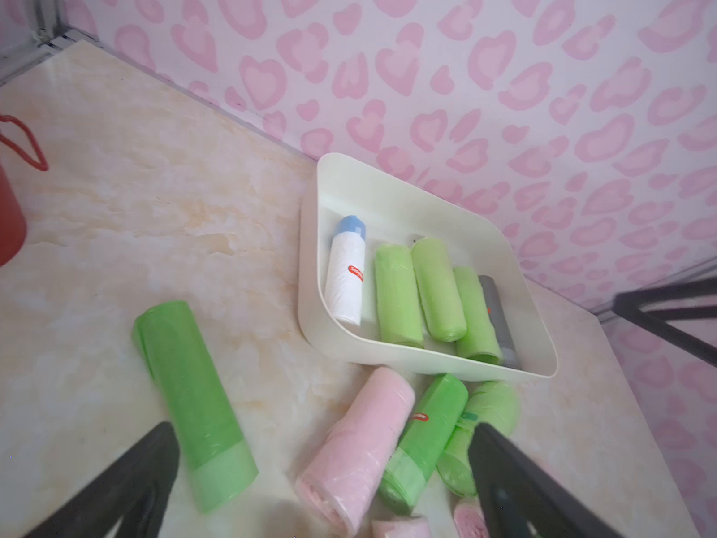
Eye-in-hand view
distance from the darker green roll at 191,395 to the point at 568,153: 0.616 metres
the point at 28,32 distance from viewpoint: 0.334 metres
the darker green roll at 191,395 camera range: 0.212 metres
